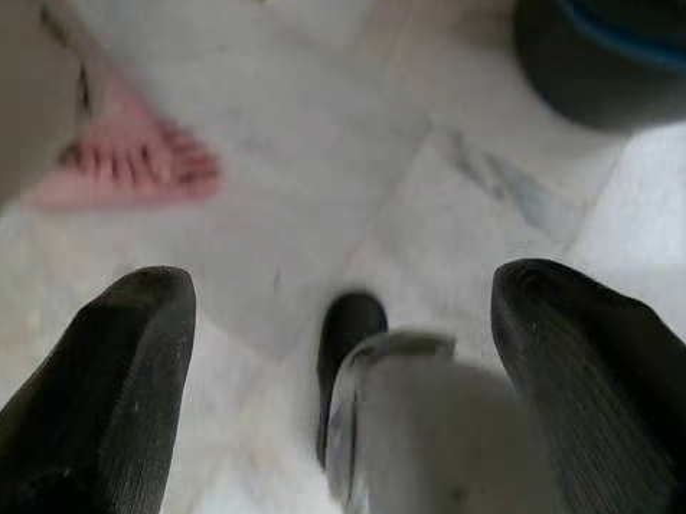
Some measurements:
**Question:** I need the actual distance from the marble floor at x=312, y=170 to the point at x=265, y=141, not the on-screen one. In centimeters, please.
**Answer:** around 5.8 centimetres

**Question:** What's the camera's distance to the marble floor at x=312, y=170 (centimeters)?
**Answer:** around 62.5 centimetres

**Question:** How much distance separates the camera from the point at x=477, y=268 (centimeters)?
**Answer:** around 63.9 centimetres

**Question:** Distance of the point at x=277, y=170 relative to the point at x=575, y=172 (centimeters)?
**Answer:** around 32.0 centimetres

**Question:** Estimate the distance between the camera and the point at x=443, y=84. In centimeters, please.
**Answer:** around 63.7 centimetres

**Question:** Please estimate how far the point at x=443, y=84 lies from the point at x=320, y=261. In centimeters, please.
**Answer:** around 23.2 centimetres

